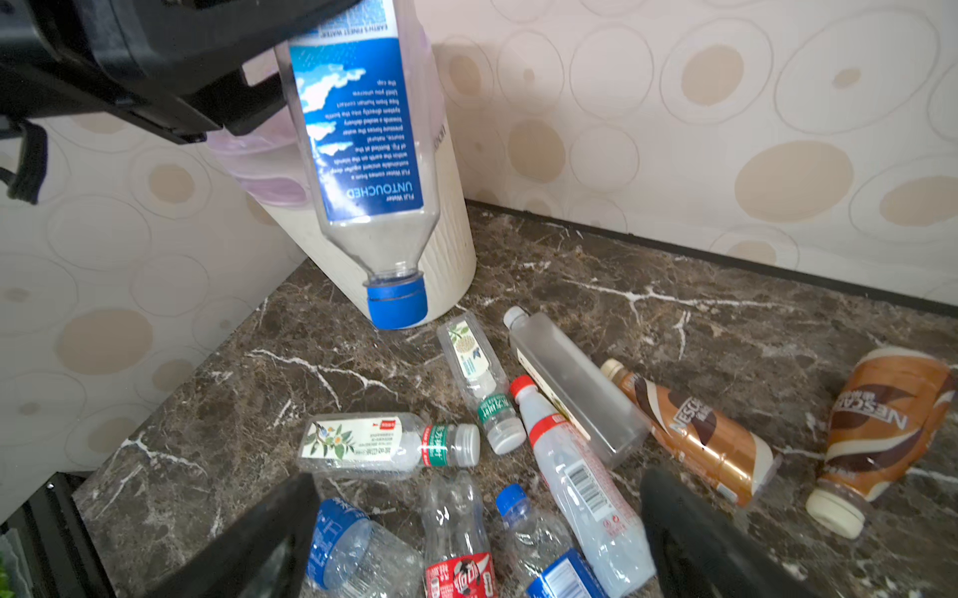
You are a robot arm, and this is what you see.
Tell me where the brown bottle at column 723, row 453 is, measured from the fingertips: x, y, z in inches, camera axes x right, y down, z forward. 8.4, 3.0, 7.6
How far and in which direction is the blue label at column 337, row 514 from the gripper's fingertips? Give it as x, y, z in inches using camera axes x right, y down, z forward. -5.5, 6.1, 9.5
